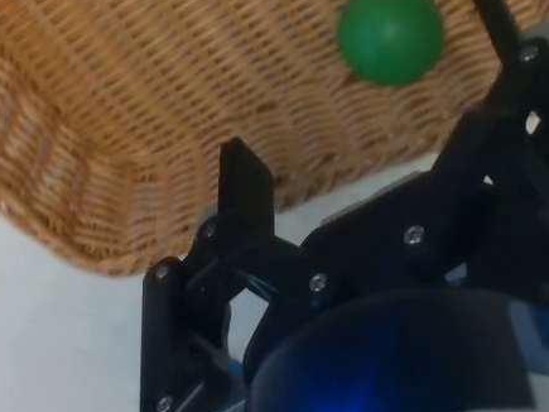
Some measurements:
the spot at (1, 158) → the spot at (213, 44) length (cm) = 11.5
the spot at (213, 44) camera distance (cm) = 36.0
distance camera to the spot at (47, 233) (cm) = 37.8
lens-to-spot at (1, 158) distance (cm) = 36.8
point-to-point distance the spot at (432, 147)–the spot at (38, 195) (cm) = 19.2
